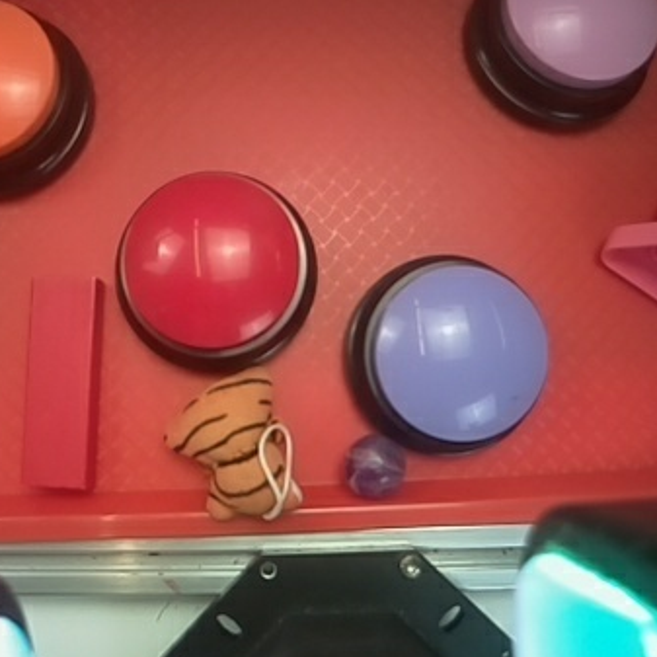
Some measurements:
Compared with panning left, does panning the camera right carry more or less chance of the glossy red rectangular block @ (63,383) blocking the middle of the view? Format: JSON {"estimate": "less"}
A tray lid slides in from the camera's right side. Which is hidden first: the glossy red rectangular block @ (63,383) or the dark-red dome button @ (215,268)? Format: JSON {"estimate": "the dark-red dome button"}
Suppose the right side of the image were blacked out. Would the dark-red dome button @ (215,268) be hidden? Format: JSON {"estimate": "no"}
